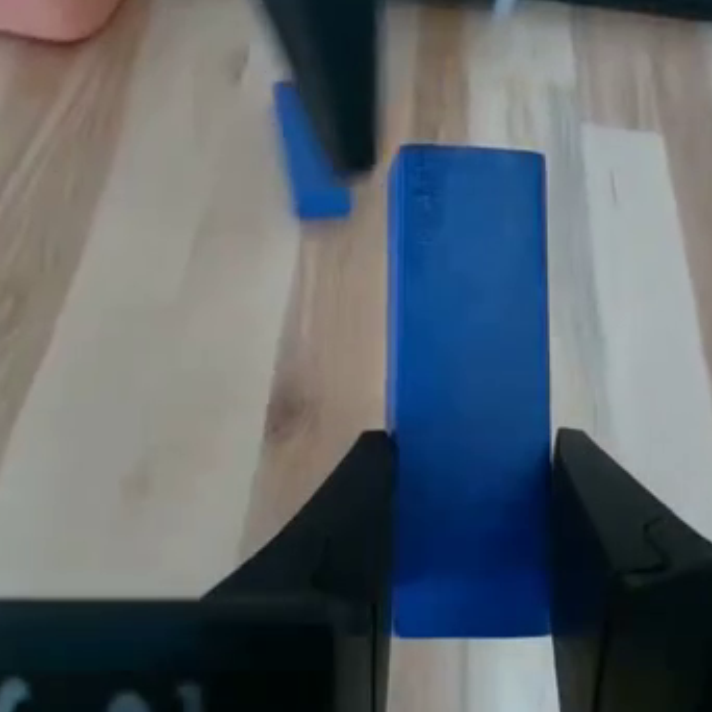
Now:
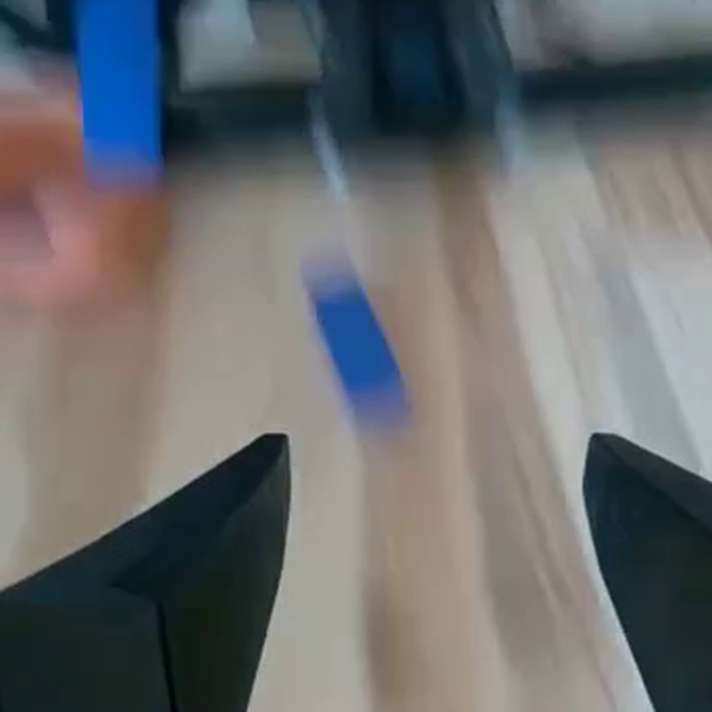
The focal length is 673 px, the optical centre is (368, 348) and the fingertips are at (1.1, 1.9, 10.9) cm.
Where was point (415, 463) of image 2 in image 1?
[347, 260]
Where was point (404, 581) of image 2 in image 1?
[316, 358]
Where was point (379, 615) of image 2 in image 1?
[287, 385]
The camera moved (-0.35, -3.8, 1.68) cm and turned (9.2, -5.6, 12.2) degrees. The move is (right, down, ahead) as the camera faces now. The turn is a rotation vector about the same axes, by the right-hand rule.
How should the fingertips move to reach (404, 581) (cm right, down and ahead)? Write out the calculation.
In image 1: (316, 358)
Lens distortion: small
With the camera's turn undone = (316, 358) rotated by (-9.2, 5.6, -12.2) degrees = (396, 470)
Disparity in y = 470 − 581 = -111 px
Pixels from centre = 470 − 348 = 122 px
Depth = (focal length × move down − pixels from centre × move ahead) ÷ disparity = (673 × (-3.8) − 122 × 1.68) ÷ (-111) = (-2557.4 − 204.96) ÷ (-111) = -2762.36 ÷ (-111) = 24.9 cm
Right of the camera = (x − centre x) × depth ÷ focal length = (404 − 368) × 24.9 ÷ 673 = 1.3 cm
Down from the camera = (y − centre y) × depth ÷ focal length = (581 − 348) × 24.9 ÷ 673 = 8.6 cm
Offset = (right, down, depth) − fingertips = (1.3, 8.6, 24.9) − (1.1, 1.9, 10.9) = (0.2, 6.7, 14.0) cm
If I closed now, would that point be between the fingertips? no
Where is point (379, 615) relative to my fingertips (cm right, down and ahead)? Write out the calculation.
In image 1: (287, 385)
Lens distortion: small
With the camera's turn undone = (287, 385) rotated by (-9.2, 5.6, -12.2) degrees = (373, 504)
Disparity in y = 504 − 615 = -111 px
Pixels from centre = 504 − 348 = 156 px
Depth = (focal length × move down − pixels from centre × move ahead) ÷ disparity = (673 × (-3.8) − 156 × 1.68) ÷ (-111) = (-2557.4 − 262.08) ÷ (-111) = -2819.48 ÷ (-111) = 25.4 cm
Right of the camera = (x − centre x) × depth ÷ focal length = (379 − 368) × 25.4 ÷ 673 = 0.4 cm
Down from the camera = (y − centre y) × depth ÷ focal length = (615 − 348) × 25.4 ÷ 673 = 10.1 cm
Offset = (right, down, depth) − fingertips = (0.4, 10.1, 25.4) − (1.1, 1.9, 10.9) = (-0.7, 8.2, 14.5) cm
If I closed now, would that point be between the fingertips? no
